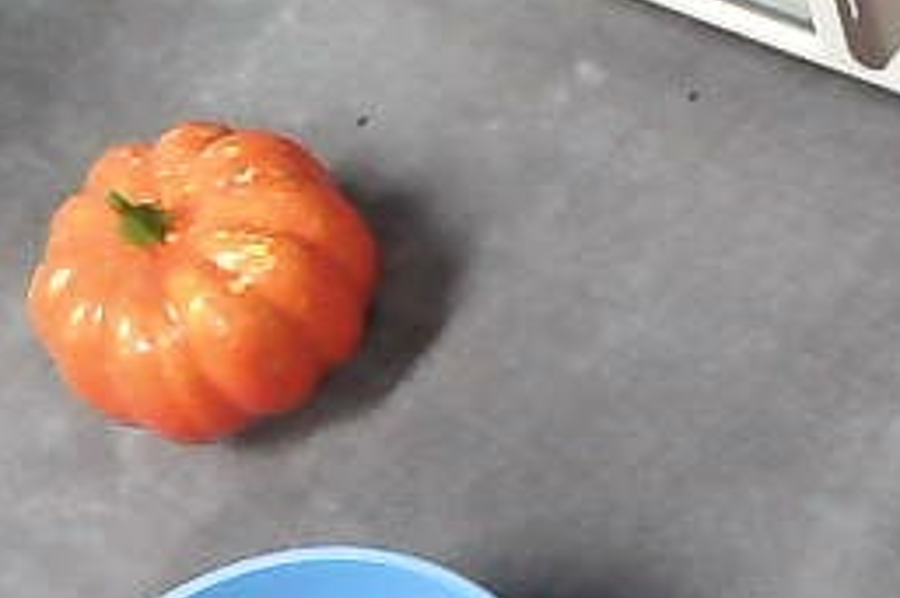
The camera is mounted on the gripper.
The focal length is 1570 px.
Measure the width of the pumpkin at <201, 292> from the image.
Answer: About 3.2 inches.
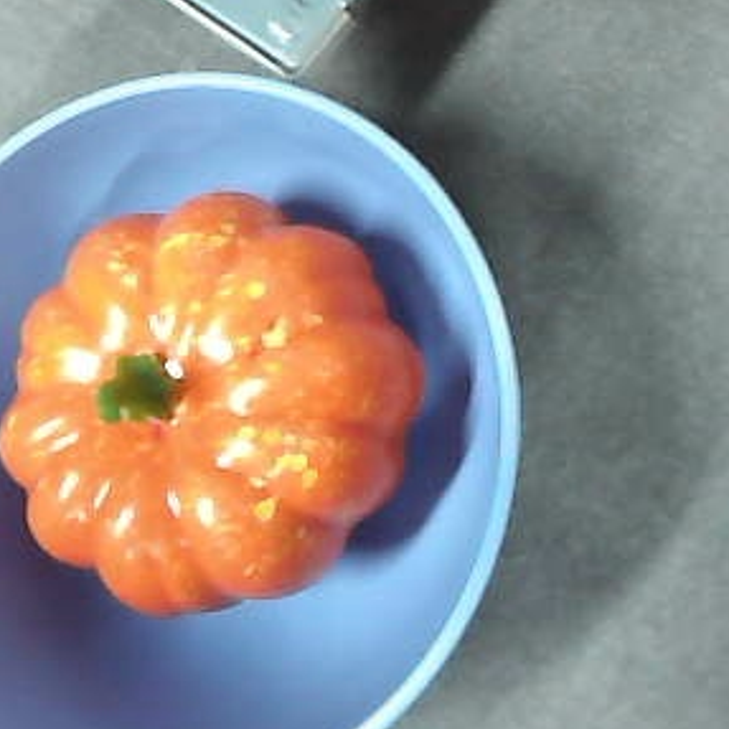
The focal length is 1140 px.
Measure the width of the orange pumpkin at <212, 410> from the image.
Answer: About 3.0 inches.
